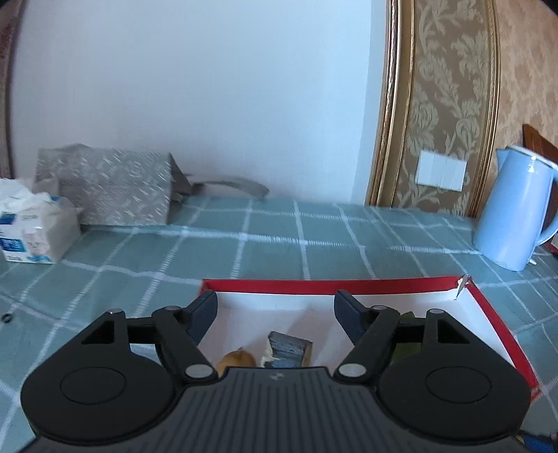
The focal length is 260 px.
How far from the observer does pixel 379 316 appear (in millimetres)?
92

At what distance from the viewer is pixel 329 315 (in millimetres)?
253

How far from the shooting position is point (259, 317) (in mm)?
247

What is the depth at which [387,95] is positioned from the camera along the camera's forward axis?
498 mm

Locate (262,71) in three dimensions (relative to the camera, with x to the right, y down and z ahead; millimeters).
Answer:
(-33, -397, 557)

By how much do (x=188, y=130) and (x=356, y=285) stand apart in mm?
569

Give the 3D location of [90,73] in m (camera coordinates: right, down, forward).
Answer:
(-0.539, -0.461, 0.507)

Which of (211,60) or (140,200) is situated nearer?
(140,200)

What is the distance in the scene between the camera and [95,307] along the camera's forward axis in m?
0.225

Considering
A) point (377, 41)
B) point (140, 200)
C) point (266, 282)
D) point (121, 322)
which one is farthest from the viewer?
point (377, 41)

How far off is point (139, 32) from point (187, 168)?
432 mm

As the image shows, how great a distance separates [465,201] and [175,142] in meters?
0.847

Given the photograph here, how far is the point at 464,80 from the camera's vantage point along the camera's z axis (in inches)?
18.73

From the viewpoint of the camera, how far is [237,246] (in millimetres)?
367

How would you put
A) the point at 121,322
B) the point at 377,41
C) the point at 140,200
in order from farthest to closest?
the point at 377,41 > the point at 140,200 > the point at 121,322

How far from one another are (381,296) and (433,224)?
13.50 inches

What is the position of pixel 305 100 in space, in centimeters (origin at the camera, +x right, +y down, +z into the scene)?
(7.3, -33.1, 59.4)

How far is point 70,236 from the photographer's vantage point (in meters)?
0.313

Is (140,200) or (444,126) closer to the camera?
(140,200)

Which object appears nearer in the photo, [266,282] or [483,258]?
[266,282]

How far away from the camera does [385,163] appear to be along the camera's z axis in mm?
573

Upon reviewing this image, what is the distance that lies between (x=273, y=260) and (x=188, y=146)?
451 millimetres

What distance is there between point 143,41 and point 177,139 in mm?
313
